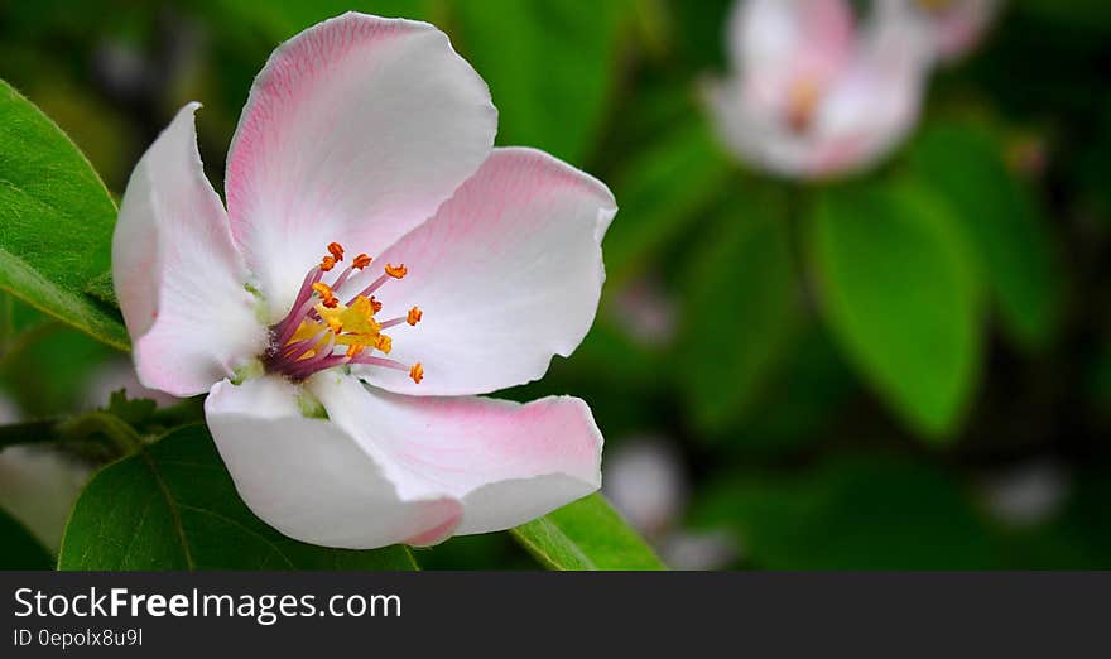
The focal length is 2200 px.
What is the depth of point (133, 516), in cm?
15.1
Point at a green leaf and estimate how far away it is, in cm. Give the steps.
Location: (187, 519)
Endpoints: (78, 499), (412, 557)
Apparent size = √((412 − 78)² + (557 − 499)²) = 339 px
Physical size ≈ 2.3 cm
Depth = focal length × physical size / apparent size = 2200 × 2.3 / 339 = 14.9 cm
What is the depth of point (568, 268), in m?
0.17
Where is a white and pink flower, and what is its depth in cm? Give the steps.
Location: (370, 293)
Endpoints: (268, 62), (480, 532)
Apparent size = √((480 − 268)² + (532 − 62)²) = 516 px
Physical size ≈ 3.8 cm
Depth = focal length × physical size / apparent size = 2200 × 3.8 / 516 = 16.2 cm
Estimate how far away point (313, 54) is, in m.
0.15
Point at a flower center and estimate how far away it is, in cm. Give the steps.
Location: (336, 323)
Endpoints: (263, 355), (408, 270)
Apparent size = √((408 − 263)² + (355 − 270)²) = 168 px
Physical size ≈ 1.3 cm
Depth = focal length × physical size / apparent size = 2200 × 1.3 / 168 = 17.0 cm
